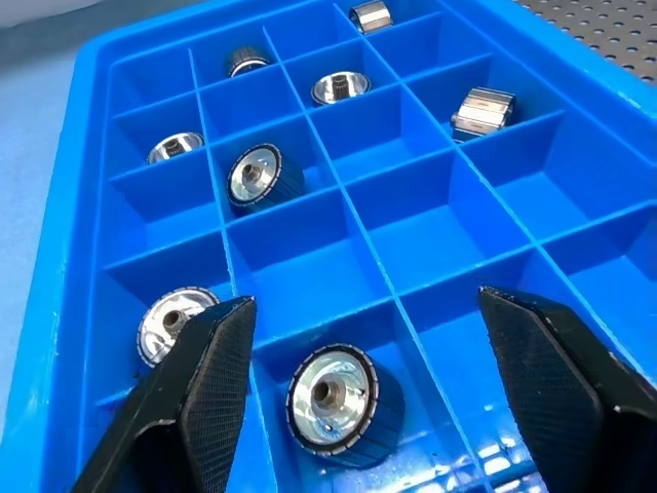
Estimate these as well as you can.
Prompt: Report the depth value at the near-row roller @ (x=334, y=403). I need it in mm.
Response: About 130 millimetres from the camera.

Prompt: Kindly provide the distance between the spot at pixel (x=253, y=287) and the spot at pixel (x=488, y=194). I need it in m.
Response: They're about 0.106 metres apart.

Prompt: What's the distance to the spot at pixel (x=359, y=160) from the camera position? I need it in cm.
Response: 22.5 centimetres or so.

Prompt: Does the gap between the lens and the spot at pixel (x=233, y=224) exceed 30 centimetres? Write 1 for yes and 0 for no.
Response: 0

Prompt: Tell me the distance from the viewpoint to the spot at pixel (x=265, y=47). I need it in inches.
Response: Roughly 10.3 inches.

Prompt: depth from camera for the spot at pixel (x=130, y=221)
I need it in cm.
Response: It's 20.2 centimetres away.

